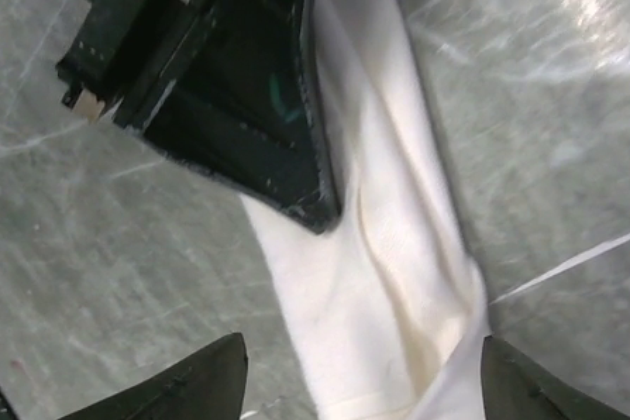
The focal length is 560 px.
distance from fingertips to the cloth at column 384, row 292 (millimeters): 76
